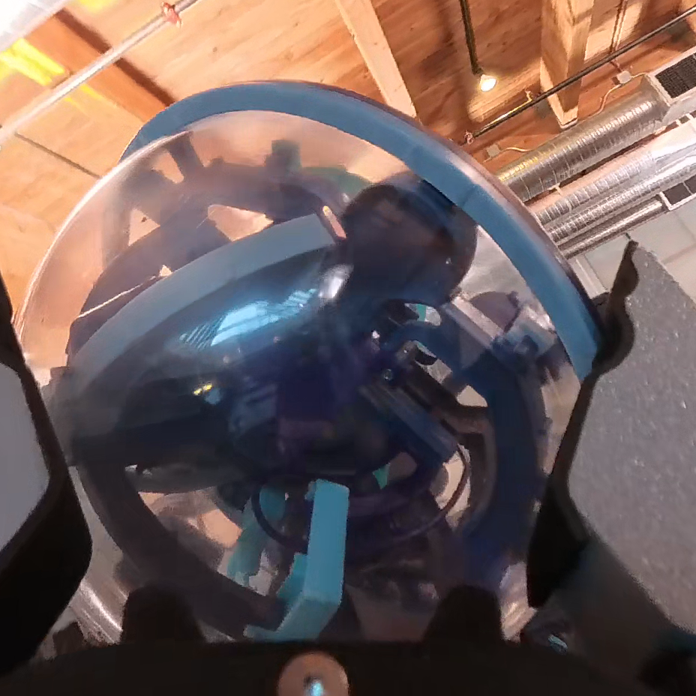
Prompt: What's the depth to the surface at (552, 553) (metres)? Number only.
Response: 0.077

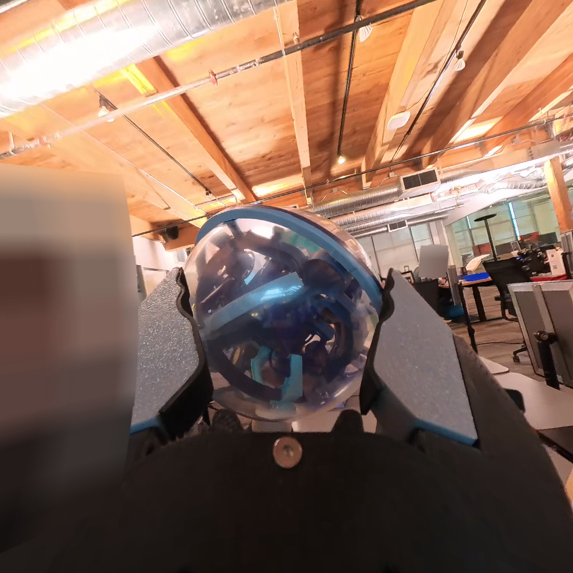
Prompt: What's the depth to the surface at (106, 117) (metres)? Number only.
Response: 2.061

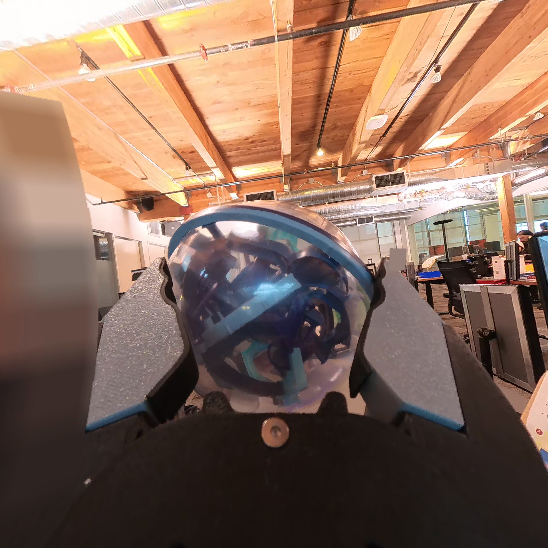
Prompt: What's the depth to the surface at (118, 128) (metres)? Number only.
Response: 3.253

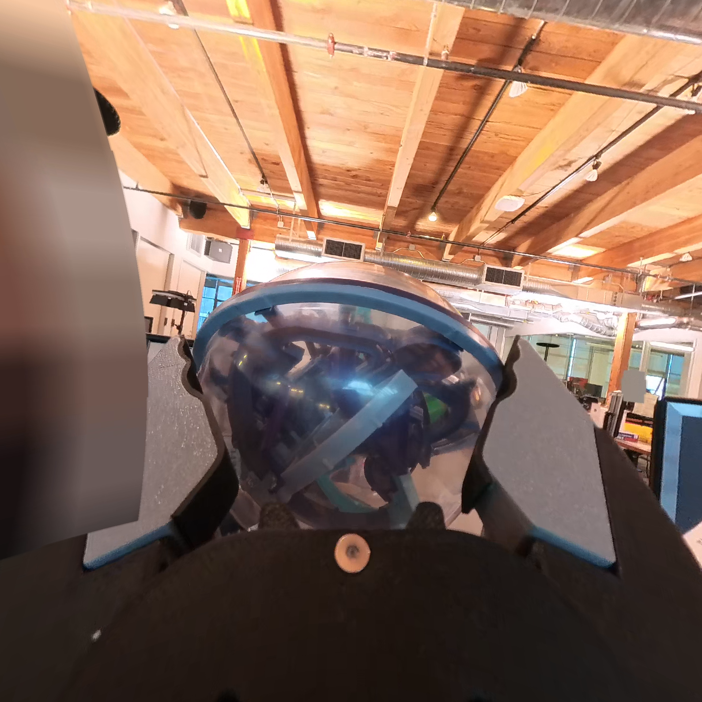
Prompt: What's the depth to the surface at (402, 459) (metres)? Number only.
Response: 0.121

